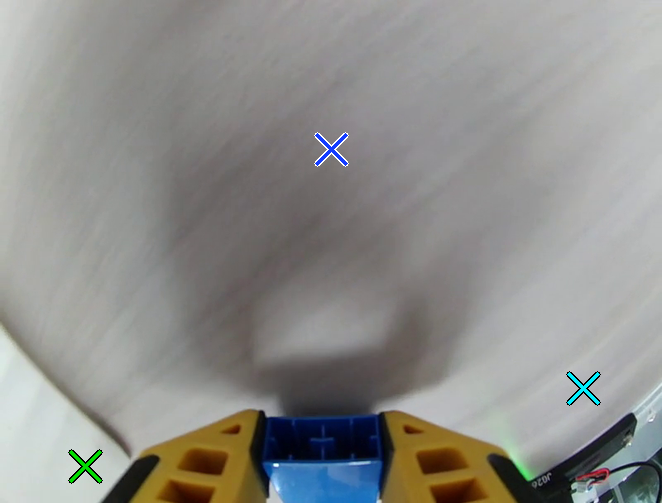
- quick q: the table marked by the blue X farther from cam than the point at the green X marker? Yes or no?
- No.
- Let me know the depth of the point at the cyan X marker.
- Around 10.7 cm.
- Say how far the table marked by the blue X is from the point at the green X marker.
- It's about 13.7 cm.
